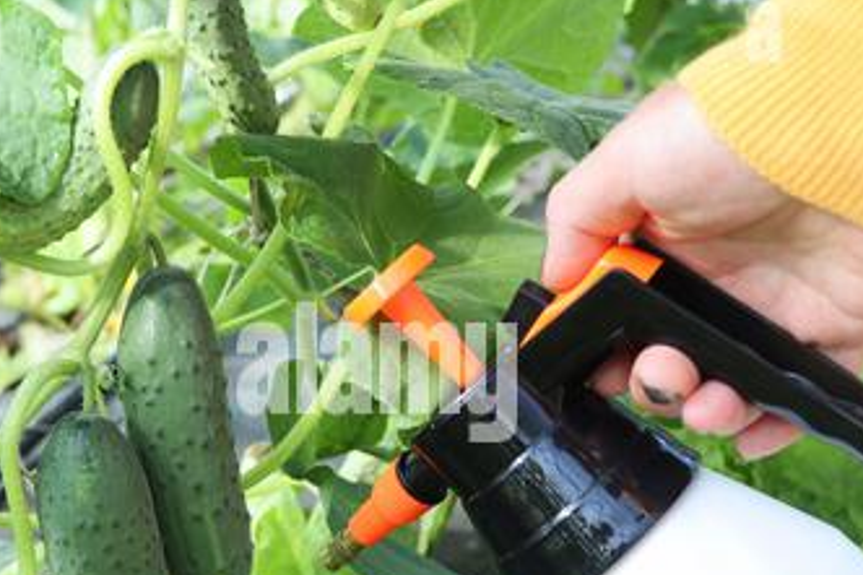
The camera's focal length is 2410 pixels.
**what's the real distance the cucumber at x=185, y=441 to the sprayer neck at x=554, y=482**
118 mm

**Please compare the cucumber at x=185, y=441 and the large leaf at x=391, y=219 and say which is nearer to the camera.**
the cucumber

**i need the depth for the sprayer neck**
689 mm

